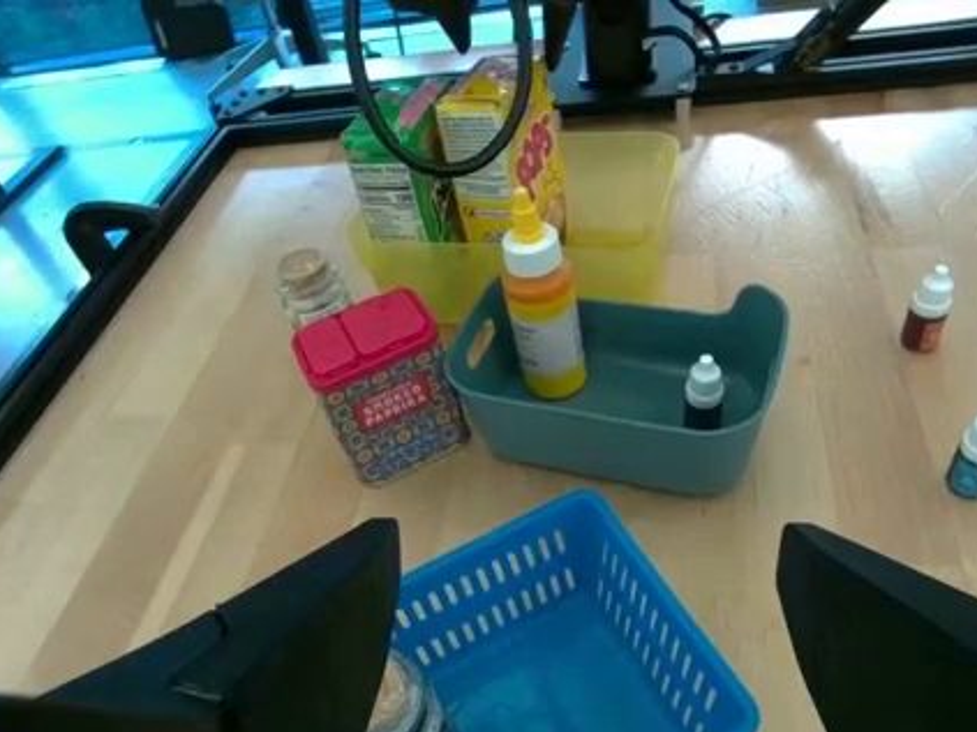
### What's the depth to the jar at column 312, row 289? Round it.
Roughly 0.44 m

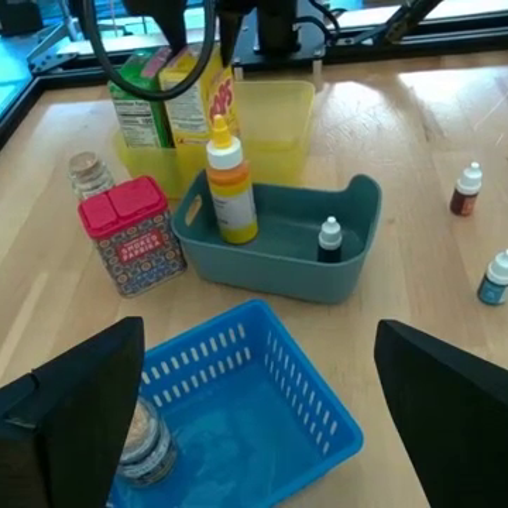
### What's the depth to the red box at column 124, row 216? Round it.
Roughly 0.34 m

